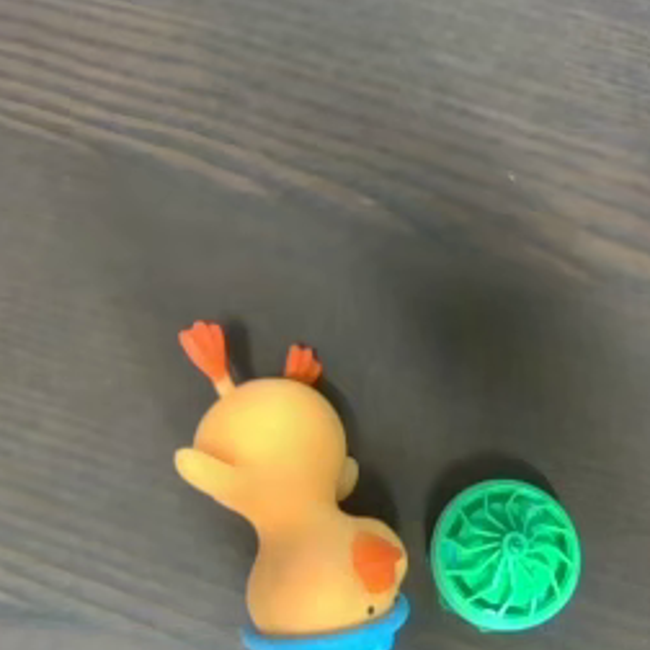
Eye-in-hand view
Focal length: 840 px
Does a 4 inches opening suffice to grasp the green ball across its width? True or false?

true

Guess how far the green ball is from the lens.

approximately 11.1 inches

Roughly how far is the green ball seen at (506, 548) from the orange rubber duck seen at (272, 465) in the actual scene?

approximately 3.3 inches

